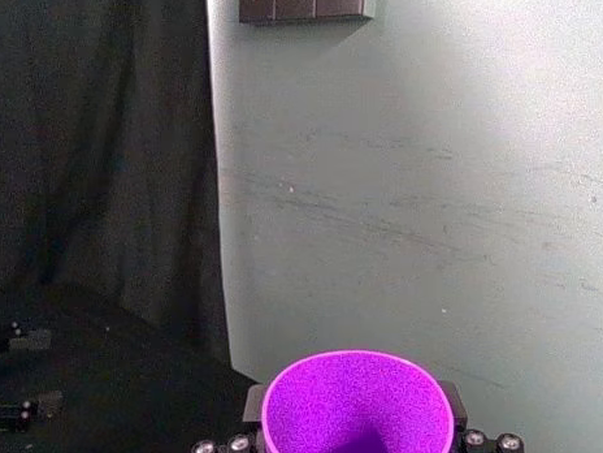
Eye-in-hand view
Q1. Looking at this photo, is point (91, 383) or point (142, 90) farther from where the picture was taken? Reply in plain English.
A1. Of point (91, 383) and point (142, 90), the one with the larger depth is point (142, 90).

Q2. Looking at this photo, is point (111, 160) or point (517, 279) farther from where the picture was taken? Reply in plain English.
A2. Of point (111, 160) and point (517, 279), the one with the larger depth is point (111, 160).

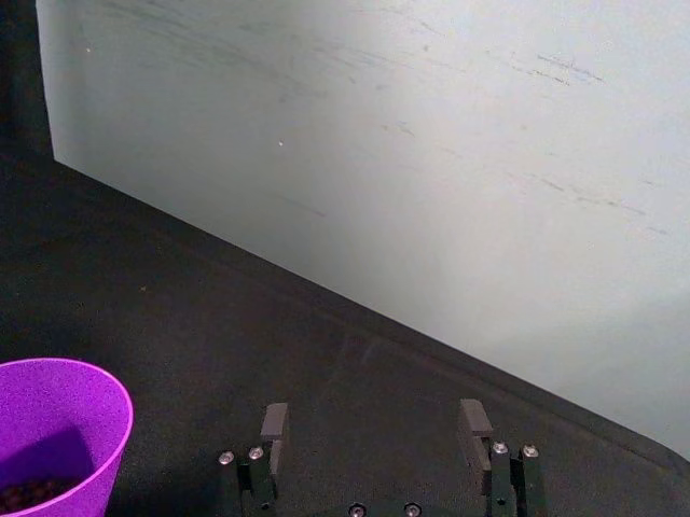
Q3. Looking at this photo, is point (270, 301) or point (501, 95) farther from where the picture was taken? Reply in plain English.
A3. Of point (270, 301) and point (501, 95), the one with the larger depth is point (501, 95).

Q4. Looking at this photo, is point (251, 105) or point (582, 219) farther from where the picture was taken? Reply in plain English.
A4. Of point (251, 105) and point (582, 219), the one with the larger depth is point (251, 105).

